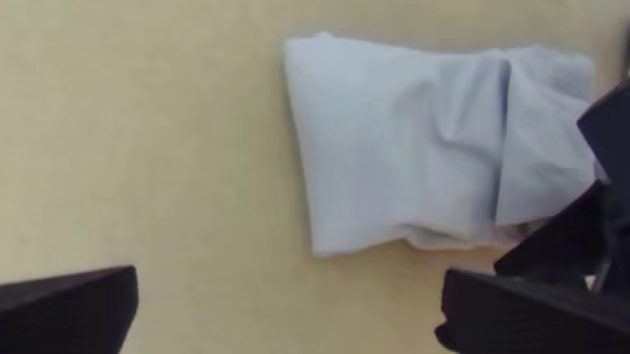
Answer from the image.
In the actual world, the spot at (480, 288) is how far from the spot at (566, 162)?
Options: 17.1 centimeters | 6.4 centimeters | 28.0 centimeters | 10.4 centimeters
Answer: 28.0 centimeters
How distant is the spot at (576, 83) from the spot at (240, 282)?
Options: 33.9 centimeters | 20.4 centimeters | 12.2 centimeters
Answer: 33.9 centimeters
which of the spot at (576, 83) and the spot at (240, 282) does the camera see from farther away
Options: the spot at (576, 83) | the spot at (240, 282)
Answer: the spot at (576, 83)
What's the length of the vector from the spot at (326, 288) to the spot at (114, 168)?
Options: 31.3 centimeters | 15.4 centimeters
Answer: 15.4 centimeters
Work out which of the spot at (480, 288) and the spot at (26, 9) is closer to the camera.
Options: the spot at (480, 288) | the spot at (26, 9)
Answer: the spot at (480, 288)
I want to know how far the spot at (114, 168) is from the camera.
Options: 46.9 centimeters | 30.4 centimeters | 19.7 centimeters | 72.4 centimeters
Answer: 30.4 centimeters
